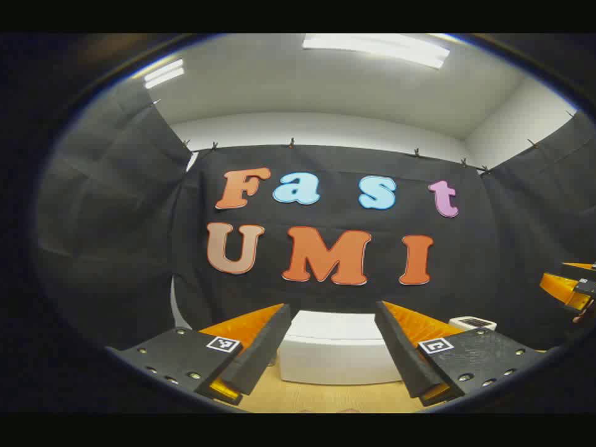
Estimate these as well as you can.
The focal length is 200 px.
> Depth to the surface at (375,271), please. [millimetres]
802 mm
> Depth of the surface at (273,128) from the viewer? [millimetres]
1541 mm
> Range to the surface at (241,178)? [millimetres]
1060 mm
